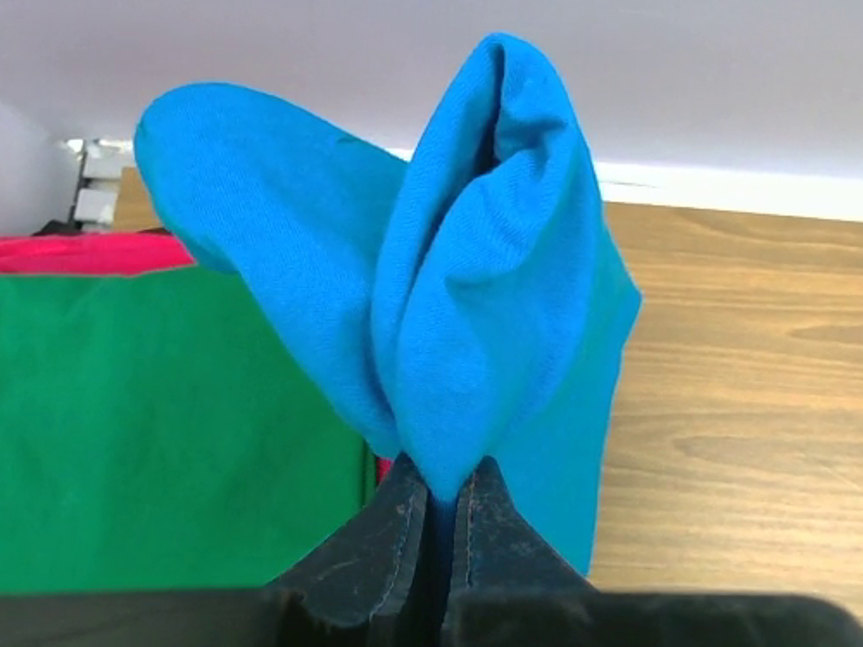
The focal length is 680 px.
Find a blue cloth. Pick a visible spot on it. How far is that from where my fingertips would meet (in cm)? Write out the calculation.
Where the fingertips would meet: pixel (451, 464), depth: about 14.9 cm
Blue cloth: pixel (451, 294), depth: about 12.0 cm
Forward = object depth - fingertip depth = 12.0 - 14.9 = -2.9 cm
Right of the fingertips: about 0.1 cm
Down from the fingertips: about -3.3 cm
Straight-line distance = sqrt(forward^2 + right^2 + down^2) = sqrt((-2.9)^2 + 0.1^2 + (-3.3)^2) = 4.4 cm
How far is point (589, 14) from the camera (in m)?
0.273
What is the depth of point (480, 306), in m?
0.125
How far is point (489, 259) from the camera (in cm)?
12.1
